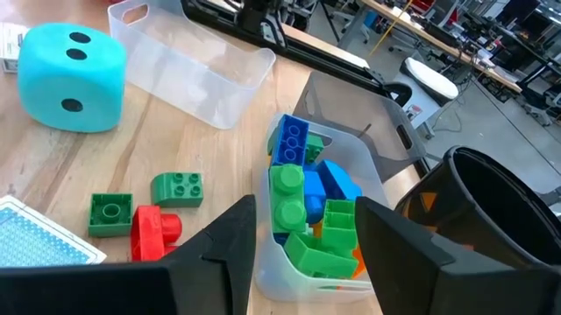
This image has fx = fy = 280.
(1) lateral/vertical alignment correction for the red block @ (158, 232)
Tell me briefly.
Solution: Go 11.3cm to the left and 8.2cm down.
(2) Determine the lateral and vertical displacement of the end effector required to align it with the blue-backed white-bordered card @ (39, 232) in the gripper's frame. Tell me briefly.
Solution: Shift 19.3cm to the left and 7.0cm down.
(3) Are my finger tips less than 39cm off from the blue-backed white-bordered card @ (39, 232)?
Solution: yes
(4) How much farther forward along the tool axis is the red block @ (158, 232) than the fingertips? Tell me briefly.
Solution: Approx. 10.2cm.
